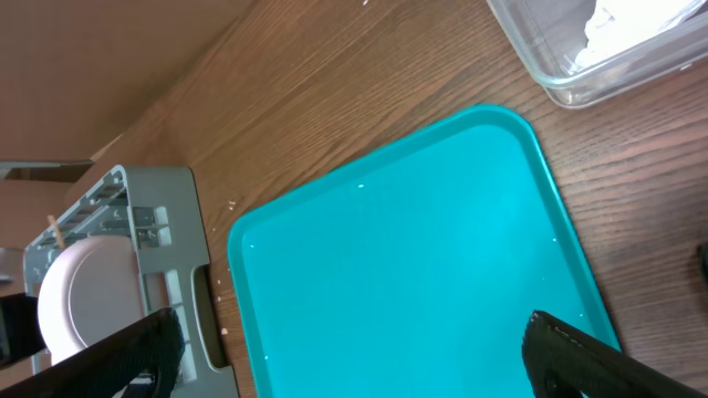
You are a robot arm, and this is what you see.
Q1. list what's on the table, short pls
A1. Tray, rack with round item, clear container

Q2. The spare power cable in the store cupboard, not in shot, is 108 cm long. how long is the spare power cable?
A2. The spare power cable is 108 cm long.

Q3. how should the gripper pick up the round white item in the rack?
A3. Pinch it gently by the exposed rim and lift it clear of the rack slowly.

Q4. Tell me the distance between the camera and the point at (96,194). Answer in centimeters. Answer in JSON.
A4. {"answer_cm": 57.2}

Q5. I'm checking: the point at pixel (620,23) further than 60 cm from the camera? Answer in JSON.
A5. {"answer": false}

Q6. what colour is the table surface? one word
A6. Brown

